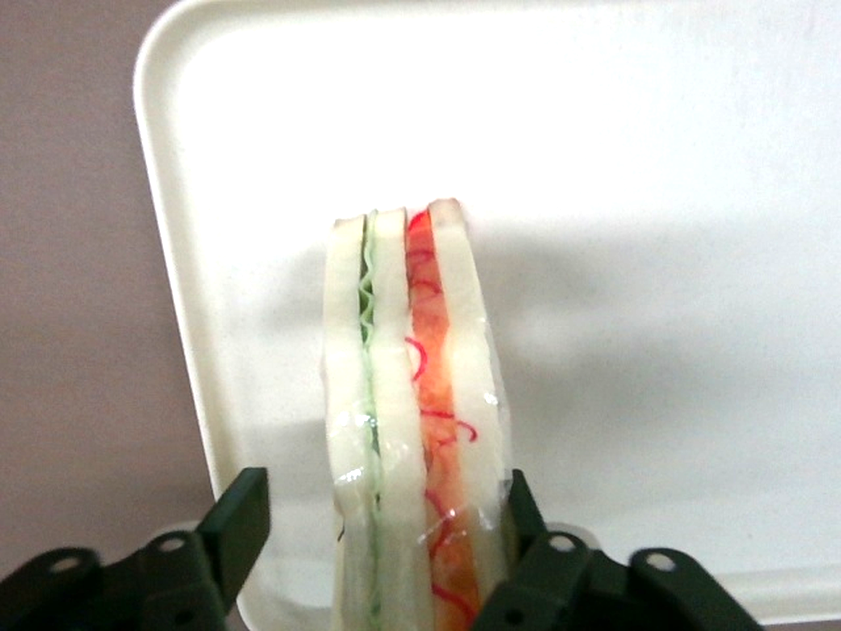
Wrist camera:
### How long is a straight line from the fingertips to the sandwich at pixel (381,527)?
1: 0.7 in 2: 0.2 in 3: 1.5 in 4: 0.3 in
3

